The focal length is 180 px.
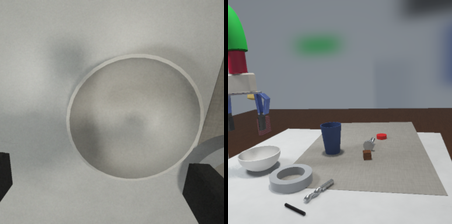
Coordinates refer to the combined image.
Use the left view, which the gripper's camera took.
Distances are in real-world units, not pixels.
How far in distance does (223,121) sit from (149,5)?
0.163m

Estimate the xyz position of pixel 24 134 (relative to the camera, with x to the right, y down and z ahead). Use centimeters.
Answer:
(-11.4, 3.0, 23.0)

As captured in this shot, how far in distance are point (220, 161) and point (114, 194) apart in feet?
0.476

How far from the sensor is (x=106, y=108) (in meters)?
0.219

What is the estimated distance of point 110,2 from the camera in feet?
0.612

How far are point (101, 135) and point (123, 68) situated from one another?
0.084 meters

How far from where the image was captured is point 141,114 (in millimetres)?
223

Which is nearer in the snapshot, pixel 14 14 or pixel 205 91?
pixel 14 14

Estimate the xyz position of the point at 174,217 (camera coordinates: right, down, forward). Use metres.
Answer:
(0.094, 0.161, 0.284)

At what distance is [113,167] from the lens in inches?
8.13

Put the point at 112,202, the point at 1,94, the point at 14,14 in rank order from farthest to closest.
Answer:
1. the point at 112,202
2. the point at 1,94
3. the point at 14,14

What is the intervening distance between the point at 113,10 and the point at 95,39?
34 mm

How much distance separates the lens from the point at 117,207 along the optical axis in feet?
0.899

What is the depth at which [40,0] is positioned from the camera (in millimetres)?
183

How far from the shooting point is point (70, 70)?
207mm

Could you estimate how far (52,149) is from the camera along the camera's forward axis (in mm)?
239

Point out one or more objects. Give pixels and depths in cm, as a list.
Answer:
- bowl (135,117): 22.4 cm

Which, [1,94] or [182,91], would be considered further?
[1,94]
